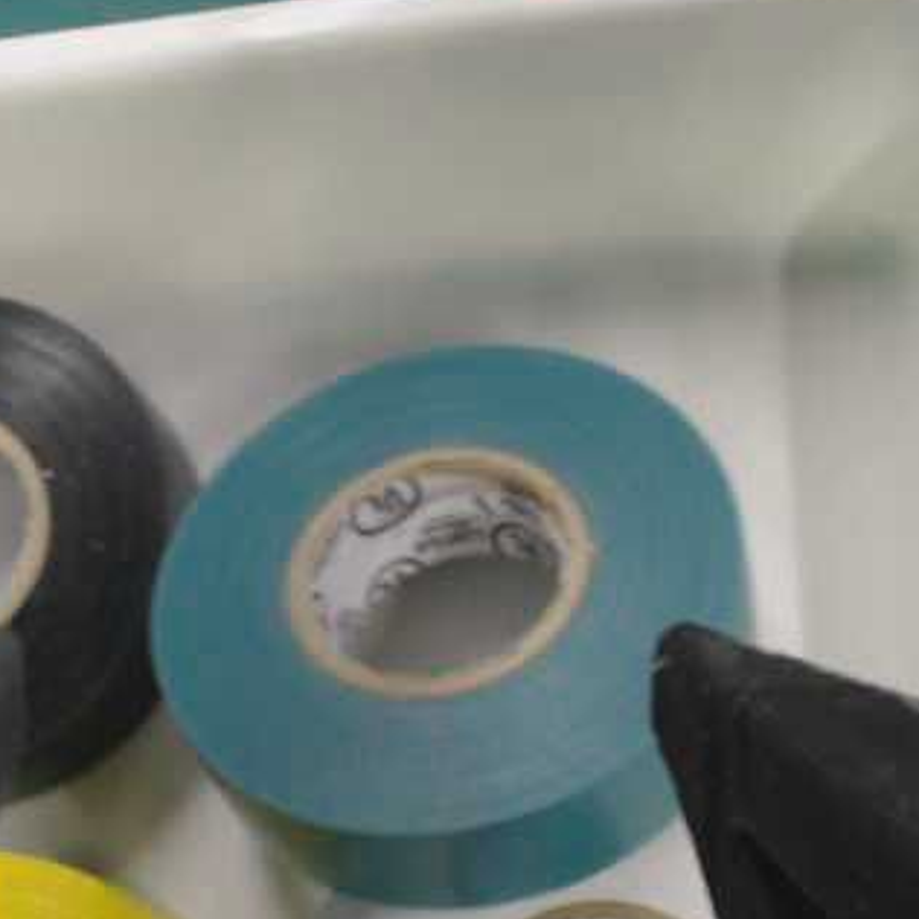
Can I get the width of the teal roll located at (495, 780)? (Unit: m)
about 0.068m
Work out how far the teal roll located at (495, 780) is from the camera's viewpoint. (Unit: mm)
about 201mm
